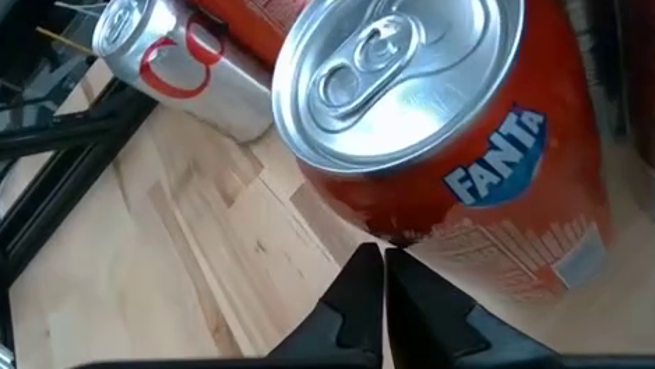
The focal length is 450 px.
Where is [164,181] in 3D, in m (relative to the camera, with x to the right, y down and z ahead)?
(-0.146, -0.003, 0.414)

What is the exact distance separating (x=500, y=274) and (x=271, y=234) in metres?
0.216

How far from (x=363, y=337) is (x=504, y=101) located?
0.147 ft

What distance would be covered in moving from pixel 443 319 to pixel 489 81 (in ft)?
0.128

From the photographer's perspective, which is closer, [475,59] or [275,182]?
[475,59]

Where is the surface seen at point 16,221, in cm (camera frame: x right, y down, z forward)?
(-34.3, 4.1, 51.2)

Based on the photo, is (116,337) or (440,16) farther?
(116,337)

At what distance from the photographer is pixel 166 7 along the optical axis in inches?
10.81

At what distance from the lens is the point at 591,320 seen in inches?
6.20

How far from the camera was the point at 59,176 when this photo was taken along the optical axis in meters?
0.496

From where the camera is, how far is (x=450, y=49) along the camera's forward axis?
3.17 inches

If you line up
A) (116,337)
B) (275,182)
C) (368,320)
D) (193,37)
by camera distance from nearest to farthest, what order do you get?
(368,320) → (193,37) → (275,182) → (116,337)

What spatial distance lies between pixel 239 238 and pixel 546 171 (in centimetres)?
27.2

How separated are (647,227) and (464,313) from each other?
12.9 centimetres

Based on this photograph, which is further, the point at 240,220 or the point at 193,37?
the point at 240,220

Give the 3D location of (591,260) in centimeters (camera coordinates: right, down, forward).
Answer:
(8.4, 2.4, 14.0)

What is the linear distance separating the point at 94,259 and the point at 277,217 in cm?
22.0

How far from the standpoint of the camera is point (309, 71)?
100mm

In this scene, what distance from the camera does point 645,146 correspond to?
0.378ft

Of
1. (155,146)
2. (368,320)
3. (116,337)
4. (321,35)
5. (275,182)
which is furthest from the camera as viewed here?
(155,146)

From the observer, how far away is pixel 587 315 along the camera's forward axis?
15.9 cm

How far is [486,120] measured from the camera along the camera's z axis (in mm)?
75

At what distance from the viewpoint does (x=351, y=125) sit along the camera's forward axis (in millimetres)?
88
